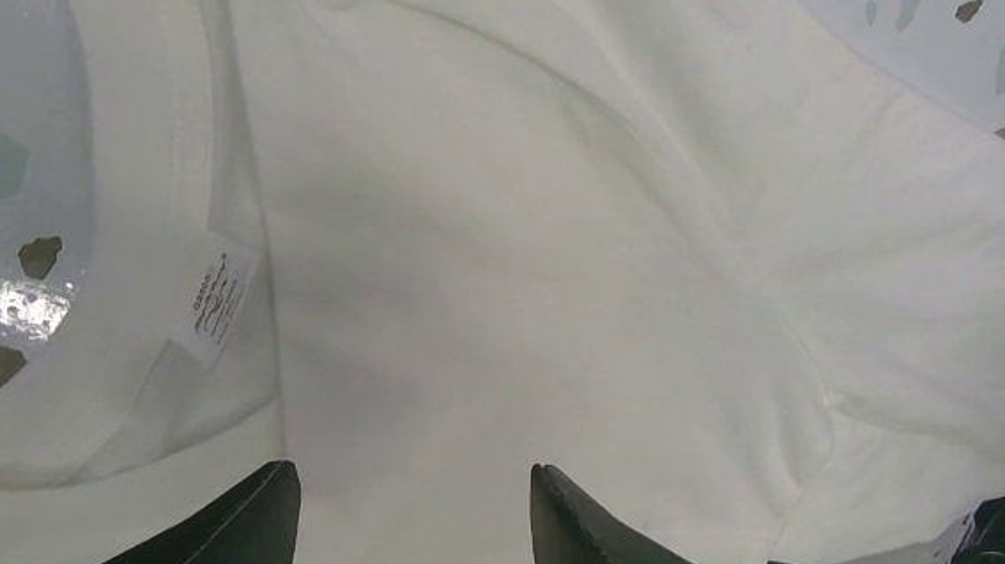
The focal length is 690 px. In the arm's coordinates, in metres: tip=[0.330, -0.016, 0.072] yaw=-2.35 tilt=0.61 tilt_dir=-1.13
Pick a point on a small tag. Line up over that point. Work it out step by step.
Small tag: pixel (232, 260)
Where the gripper would land: (371, 389)
Gap right in the picture ≈ -0.037 m
Gap up in the picture ≈ 0.040 m
Picture right, in the arm's axes = (cos(yaw), sin(yaw)) = (cos(-2.35), sin(-2.35)) = (-0.703, -0.711)
Picture up, in the arm's axes = (-sin(yaw), cos(yaw)) = (0.711, -0.703)
Move = gap right × picture right + gap up × picture up = -0.037 × (-0.703, -0.711) + 0.040 × (0.711, -0.703) = (0.054, -0.002) m
Goal = tip + move = (0.330, -0.016) + (0.054, -0.002) = (0.384, -0.018) m
Length of the move = √(0.054² + (-0.002)²) = 0.054 m
Lined up already (within 0.02 m)? 0.054 ≥ 0.02, so no
